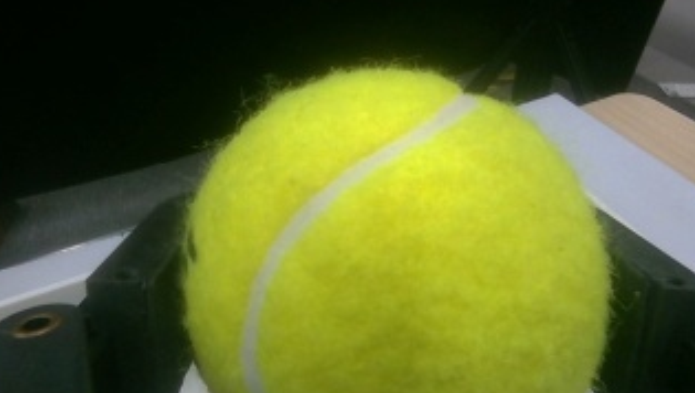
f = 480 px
**Question:** Out of the spot at pixel (682, 71) and the spot at pixel (133, 104), which one is the farther away?
**Answer:** spot at pixel (682, 71)

**Question:** Out of the spot at pixel (645, 387) and the spot at pixel (193, 34), which one is the farther away?
**Answer:** spot at pixel (193, 34)

**Question:** Please report the distance between the lens and the spot at pixel (318, 7). (in mm)
**Answer:** 1046

